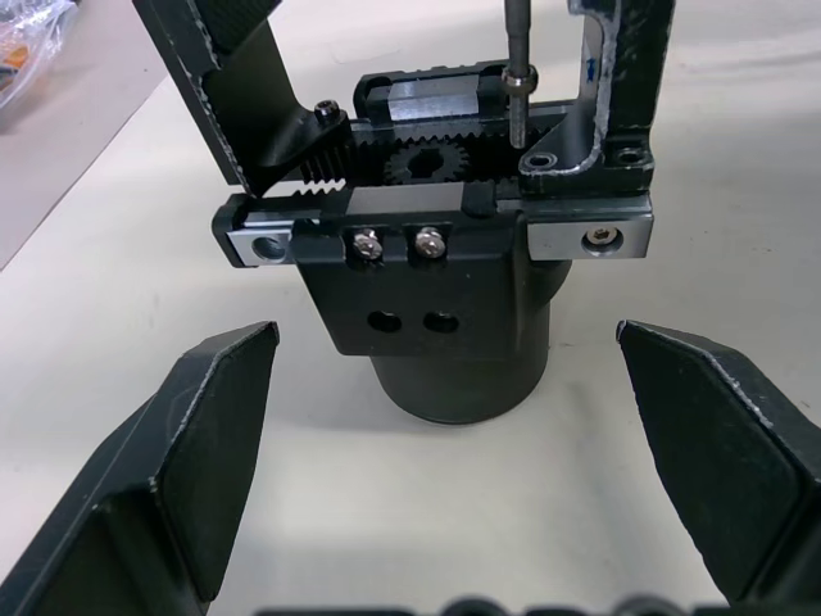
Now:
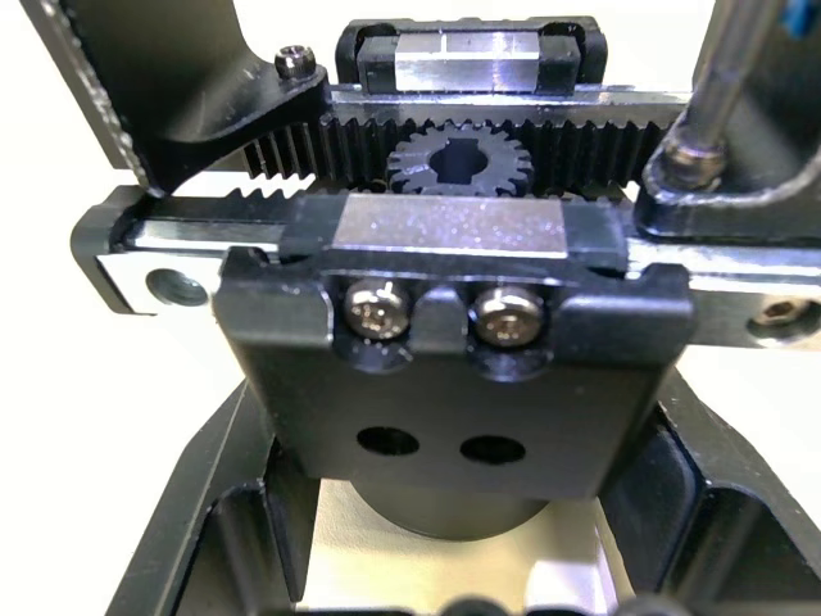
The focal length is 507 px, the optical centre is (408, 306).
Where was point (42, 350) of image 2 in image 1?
[162, 307]
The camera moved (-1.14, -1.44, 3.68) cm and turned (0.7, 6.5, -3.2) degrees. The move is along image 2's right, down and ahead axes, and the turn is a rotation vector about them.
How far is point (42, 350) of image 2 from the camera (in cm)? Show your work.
In image 1: (162, 307)
Lens distortion: small
With the camera's turn undone = (162, 307) rotated by (-0.7, -6.5, 3.2) degrees = (87, 297)
Parallax in y = 297 - 350 = -53 px
Pixels from centre = 297 - 306 = -9 px
Depth = (focal length * move down - pixels from centre * move ahead) / parallax = (507 * (-1.44) - (-9) * 3.68) / (-53) = (-730.08 - (-33.12)) / (-53) = -696.96 / (-53) = 13.2 cm
